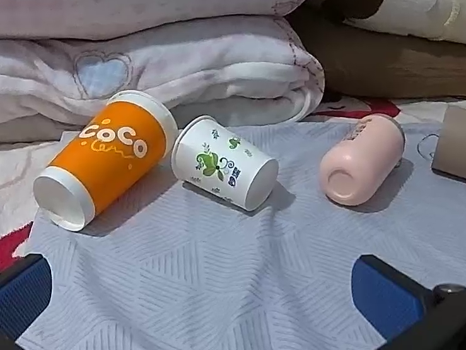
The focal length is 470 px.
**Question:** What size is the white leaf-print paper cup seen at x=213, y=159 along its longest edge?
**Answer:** 9.6 cm

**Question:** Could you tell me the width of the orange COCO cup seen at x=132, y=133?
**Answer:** 6.6 cm

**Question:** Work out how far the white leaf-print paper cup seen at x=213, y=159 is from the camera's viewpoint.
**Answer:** 40.8 cm

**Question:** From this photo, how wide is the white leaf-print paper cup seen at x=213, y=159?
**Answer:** 5.6 cm

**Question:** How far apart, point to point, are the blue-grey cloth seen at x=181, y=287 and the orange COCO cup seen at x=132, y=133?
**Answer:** 14.9 cm

